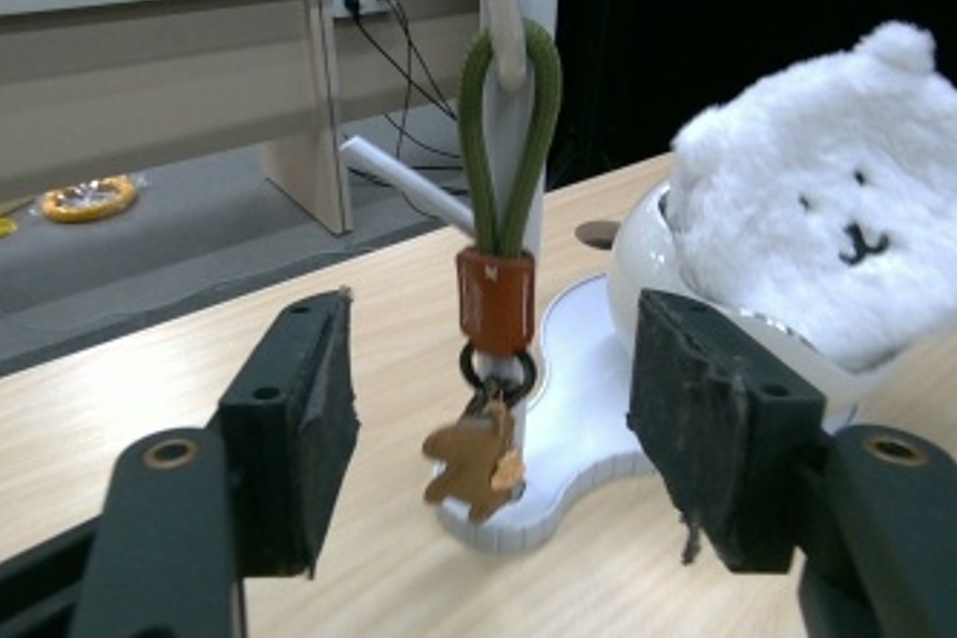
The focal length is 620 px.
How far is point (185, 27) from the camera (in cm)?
139.8
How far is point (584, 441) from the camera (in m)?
0.290
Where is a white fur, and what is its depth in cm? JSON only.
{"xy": [857, 110], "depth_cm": 25.4}
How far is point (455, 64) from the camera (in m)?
1.755
